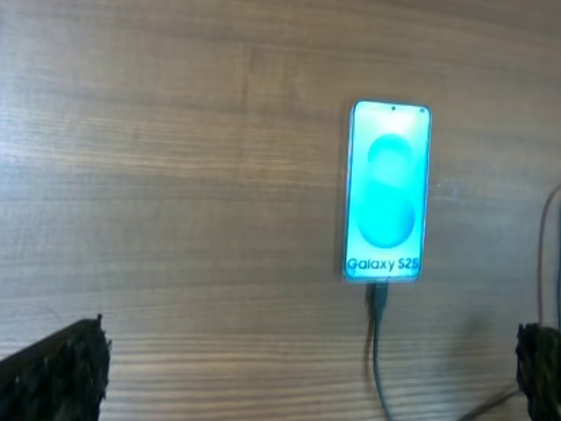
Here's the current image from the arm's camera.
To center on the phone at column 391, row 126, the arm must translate right.
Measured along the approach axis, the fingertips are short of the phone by 27.7 cm.
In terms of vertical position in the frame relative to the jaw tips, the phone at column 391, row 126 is further up.
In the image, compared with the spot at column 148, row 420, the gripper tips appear higher.
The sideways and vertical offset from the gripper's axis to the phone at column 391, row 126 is 5.8 cm right and 4.0 cm down.
